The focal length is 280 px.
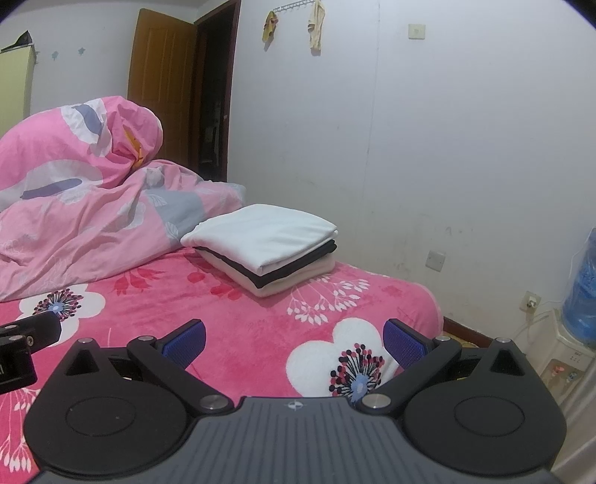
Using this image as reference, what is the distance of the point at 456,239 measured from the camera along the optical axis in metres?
1.096

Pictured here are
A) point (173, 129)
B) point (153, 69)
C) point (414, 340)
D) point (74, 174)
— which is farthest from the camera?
point (173, 129)

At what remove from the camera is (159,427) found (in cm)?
4.2

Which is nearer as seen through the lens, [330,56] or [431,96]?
[431,96]

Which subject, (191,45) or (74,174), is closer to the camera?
(74,174)

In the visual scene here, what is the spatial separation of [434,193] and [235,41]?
1861mm

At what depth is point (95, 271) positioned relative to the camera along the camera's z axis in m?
0.515

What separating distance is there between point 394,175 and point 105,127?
1.231 m

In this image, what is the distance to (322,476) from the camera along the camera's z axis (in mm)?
34

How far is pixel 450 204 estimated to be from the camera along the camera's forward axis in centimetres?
107.6

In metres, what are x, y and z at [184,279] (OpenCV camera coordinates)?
(-0.239, 0.053, 0.566)

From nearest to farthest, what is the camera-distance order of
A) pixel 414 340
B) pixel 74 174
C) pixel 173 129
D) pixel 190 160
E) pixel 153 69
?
pixel 414 340 → pixel 74 174 → pixel 153 69 → pixel 173 129 → pixel 190 160

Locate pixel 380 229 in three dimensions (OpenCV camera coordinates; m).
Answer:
(0.430, -0.126, 1.357)

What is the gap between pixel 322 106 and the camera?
137.7 centimetres

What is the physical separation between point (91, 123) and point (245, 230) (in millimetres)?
727

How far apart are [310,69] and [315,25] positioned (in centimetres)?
28.7

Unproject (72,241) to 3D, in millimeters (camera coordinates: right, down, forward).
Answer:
(-535, -33, 508)

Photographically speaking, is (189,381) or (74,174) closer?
(189,381)

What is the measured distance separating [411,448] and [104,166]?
100.9 centimetres

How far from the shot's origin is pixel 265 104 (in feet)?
5.445

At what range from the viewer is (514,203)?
0.870 metres

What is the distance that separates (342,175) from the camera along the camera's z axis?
4.671 ft

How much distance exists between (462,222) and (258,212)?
90.9 cm
